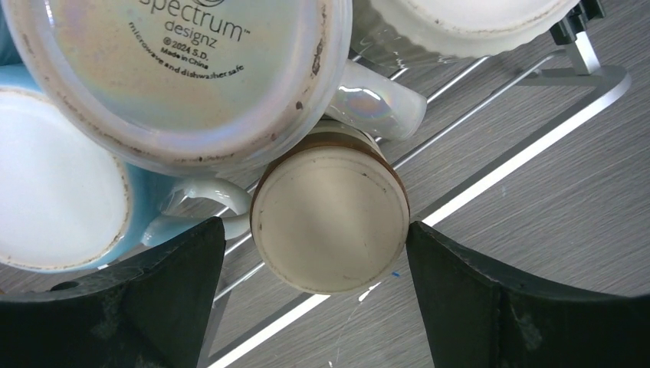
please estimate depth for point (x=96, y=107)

3.3 inches.

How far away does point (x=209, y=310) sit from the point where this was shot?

5.1 inches.

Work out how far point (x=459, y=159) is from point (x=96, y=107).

9.6 inches.

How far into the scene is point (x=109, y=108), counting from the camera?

3.4 inches.

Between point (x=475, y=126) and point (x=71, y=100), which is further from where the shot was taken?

Point (x=475, y=126).

